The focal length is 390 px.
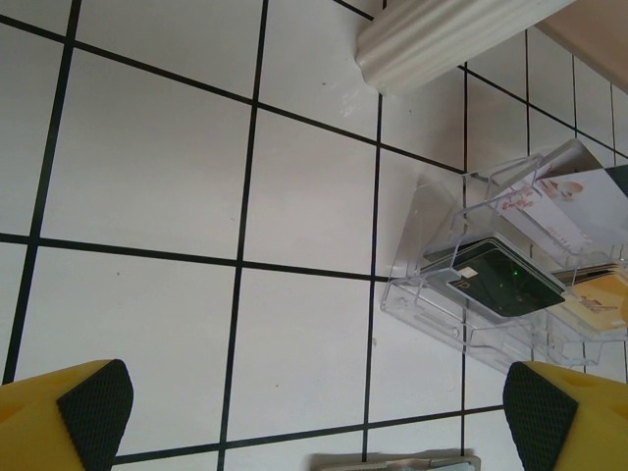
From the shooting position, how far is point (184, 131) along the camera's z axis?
0.706 feet

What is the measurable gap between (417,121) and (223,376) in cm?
23.9

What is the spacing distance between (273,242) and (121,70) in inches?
4.87

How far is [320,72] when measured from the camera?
268mm

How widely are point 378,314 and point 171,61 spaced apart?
0.676ft

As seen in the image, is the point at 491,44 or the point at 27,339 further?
the point at 491,44

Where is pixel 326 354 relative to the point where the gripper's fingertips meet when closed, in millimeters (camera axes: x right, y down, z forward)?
(8, 41, 155)

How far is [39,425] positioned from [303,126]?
0.223m

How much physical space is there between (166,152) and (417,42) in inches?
6.59

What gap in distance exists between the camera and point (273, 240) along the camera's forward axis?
0.237m

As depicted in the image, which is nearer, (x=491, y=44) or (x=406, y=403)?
(x=491, y=44)

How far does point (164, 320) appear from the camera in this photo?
0.200 meters

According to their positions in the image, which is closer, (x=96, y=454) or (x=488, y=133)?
(x=96, y=454)

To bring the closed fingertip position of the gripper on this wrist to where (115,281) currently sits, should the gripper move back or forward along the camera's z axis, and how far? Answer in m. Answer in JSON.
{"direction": "forward", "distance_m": 0.097}

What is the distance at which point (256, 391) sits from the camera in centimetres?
22.3

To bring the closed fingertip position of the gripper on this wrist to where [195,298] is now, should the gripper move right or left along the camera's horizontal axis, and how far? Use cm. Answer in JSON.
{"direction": "left", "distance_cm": 6.4}

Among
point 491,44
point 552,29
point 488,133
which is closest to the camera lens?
point 491,44

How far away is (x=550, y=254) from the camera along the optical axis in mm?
266

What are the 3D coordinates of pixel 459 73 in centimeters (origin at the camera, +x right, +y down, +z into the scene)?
(13.3, -14.9, 34.8)

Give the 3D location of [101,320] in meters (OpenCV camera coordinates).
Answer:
(-0.102, 0.040, 0.186)

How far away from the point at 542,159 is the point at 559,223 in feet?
0.177

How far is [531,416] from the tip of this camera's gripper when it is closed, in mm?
47

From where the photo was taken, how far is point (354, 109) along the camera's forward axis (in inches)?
11.03

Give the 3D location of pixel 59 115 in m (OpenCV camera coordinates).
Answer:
(-0.122, -0.059, 0.185)

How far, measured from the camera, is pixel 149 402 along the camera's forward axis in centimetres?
19.3

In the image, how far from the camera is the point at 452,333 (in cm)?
31.0

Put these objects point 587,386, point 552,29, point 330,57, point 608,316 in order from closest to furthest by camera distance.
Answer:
1. point 587,386
2. point 330,57
3. point 608,316
4. point 552,29
